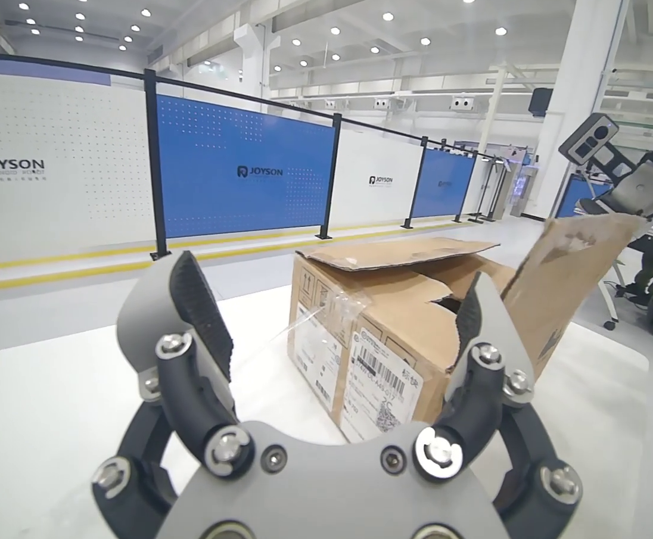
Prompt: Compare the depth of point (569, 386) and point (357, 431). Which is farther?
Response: point (569, 386)

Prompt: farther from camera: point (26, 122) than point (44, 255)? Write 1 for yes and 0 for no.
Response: 0

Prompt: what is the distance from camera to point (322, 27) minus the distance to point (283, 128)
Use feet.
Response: about 10.3 ft

